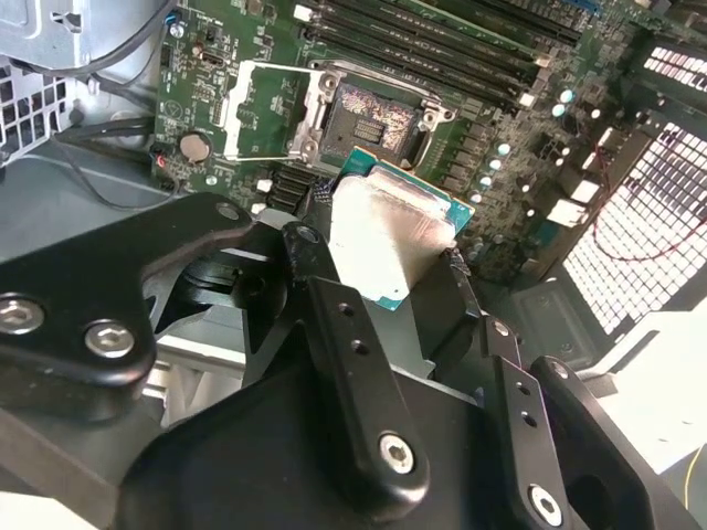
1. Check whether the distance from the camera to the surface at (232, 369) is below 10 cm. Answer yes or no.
No.
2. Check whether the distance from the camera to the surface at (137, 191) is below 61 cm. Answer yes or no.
Yes.
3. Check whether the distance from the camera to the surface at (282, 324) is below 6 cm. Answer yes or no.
No.
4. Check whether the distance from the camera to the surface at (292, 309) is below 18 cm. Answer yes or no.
Yes.
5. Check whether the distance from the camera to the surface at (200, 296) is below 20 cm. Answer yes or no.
Yes.
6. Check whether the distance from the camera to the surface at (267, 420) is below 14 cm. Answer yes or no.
Yes.
